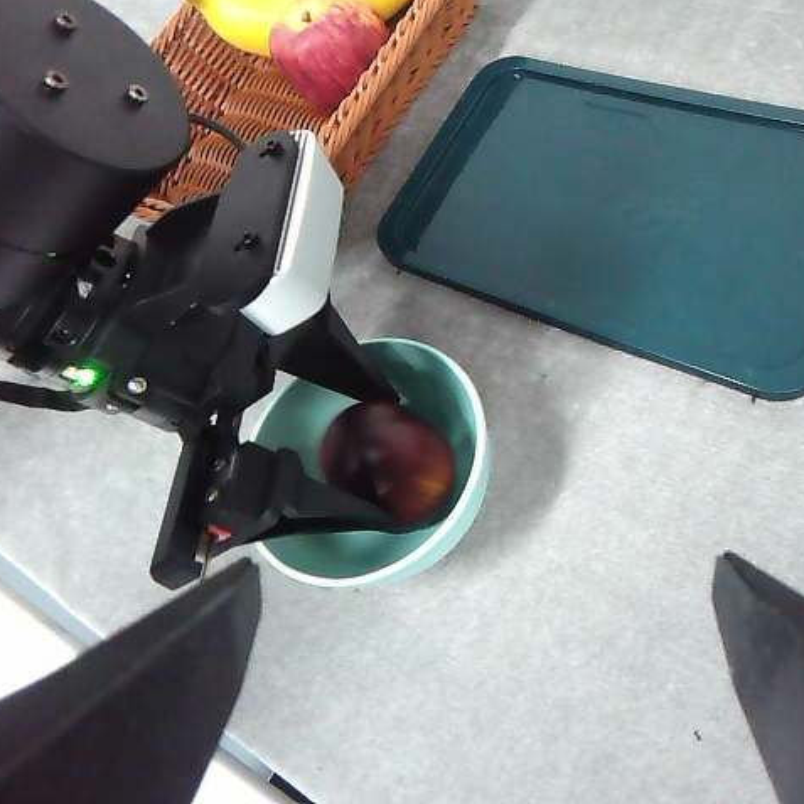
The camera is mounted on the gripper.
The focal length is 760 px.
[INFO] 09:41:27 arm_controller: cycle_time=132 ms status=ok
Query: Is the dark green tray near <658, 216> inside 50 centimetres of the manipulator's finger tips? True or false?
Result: True.
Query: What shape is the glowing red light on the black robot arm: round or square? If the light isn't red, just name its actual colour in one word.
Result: Green
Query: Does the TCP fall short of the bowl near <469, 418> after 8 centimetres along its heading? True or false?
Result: True.
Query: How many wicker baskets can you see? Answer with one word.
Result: One
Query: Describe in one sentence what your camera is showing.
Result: A black robotic gripper reaches into a round bowl holding a dark red fruit, with a flat tray and a wicker basket of fruit nearby on a grey surface.
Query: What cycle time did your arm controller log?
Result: The logged cycle time was 132 ms.
